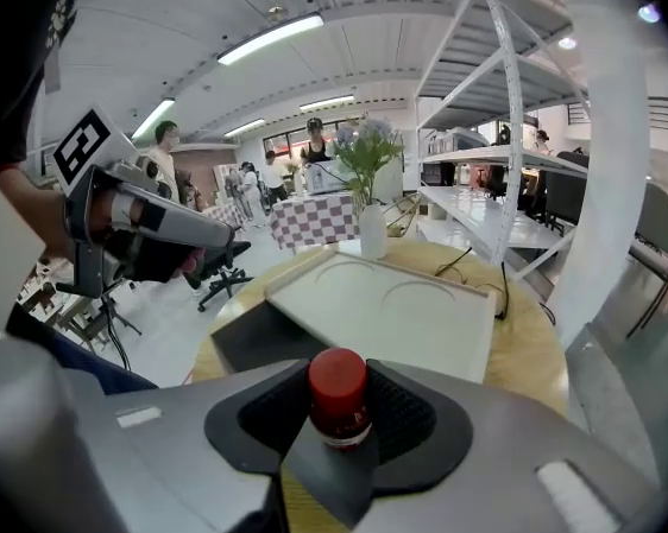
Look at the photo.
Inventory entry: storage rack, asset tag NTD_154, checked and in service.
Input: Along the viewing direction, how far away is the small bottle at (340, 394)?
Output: 0.081 meters
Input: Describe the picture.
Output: A gripper holds a small red-capped bottle over a round wooden table with a pale tray and a vase of flowers, while people stand in the busy white room behind.
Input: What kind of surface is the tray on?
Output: It is on a light wooden table with a rounded edge.
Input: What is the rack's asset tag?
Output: The rack's asset tag is NTD_154.
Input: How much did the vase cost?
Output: The photo doesn't show what the vase cost, so I can't tell.
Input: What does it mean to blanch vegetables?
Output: Boil briefly, then chill in ice water.
